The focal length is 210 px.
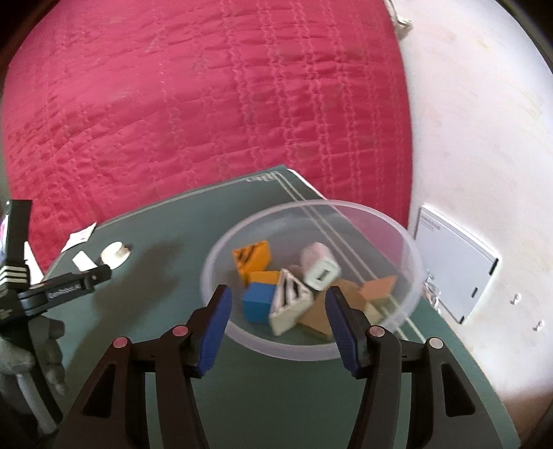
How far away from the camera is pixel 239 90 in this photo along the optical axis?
1.541ft

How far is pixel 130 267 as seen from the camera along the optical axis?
11.73 inches

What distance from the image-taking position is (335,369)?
0.450ft

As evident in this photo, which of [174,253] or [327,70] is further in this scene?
[327,70]

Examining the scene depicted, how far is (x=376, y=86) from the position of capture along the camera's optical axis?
1.682 ft

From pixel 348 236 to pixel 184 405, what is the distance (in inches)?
10.57

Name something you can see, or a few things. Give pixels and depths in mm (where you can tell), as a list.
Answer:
- pink-white charger block (320, 268): 183 mm
- white triangle (290, 304): 164 mm
- blue cube (258, 301): 176 mm
- green mat (166, 235): 370 mm
- white board (456, 263): 560 mm
- clear plastic bowl (397, 238)

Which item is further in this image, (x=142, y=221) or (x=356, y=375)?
(x=142, y=221)

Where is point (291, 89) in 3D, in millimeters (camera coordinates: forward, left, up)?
(494, -41, 399)

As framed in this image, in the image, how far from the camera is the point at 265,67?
0.450 metres

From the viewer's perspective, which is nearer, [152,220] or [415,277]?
[415,277]

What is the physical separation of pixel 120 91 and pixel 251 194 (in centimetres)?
51.2

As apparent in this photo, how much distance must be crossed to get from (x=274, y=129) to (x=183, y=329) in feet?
1.888

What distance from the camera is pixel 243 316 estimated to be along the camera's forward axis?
195 mm

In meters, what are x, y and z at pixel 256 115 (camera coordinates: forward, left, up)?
(0.517, 0.054, 0.321)

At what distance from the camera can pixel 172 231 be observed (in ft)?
1.248

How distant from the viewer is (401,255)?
203mm

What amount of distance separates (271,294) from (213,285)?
6.0cm
